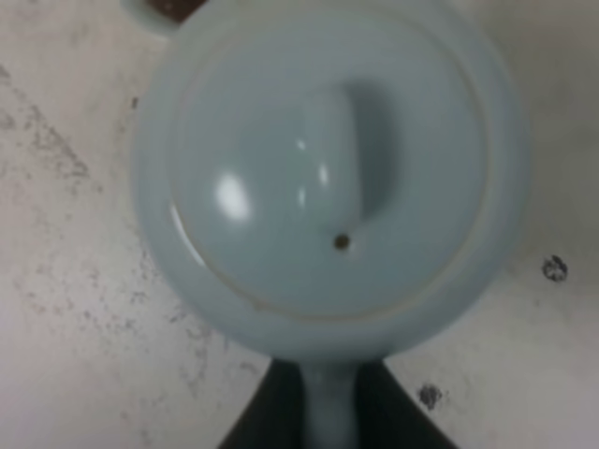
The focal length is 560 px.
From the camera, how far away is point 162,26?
0.194 m

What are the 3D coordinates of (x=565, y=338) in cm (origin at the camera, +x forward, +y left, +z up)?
(22.5, -10.5, -4.3)

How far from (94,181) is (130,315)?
5.9 centimetres

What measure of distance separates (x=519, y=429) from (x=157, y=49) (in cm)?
21.4

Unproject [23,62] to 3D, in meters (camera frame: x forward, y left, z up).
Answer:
(0.242, 0.117, 0.071)

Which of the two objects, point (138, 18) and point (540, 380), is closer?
point (138, 18)

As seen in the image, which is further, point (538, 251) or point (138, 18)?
point (538, 251)

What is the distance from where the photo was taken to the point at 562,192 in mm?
223

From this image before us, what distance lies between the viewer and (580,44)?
0.221 m

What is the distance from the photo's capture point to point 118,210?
242 mm

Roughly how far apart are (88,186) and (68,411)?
0.321 ft

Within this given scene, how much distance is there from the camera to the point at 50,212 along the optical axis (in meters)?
0.245

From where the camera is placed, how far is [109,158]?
24.1 centimetres

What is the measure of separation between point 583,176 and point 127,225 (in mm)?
186

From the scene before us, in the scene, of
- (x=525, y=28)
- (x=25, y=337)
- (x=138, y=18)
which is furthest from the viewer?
(x=25, y=337)

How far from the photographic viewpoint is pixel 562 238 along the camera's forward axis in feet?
0.734

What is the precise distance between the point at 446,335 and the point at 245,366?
0.084m

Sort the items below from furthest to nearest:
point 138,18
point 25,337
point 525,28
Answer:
point 25,337, point 525,28, point 138,18

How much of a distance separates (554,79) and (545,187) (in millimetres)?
42

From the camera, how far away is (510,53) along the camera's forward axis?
223 millimetres

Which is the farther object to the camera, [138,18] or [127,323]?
[127,323]

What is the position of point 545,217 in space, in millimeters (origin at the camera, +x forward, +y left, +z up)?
(224, -97, 4)

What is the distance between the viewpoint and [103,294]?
24.4cm
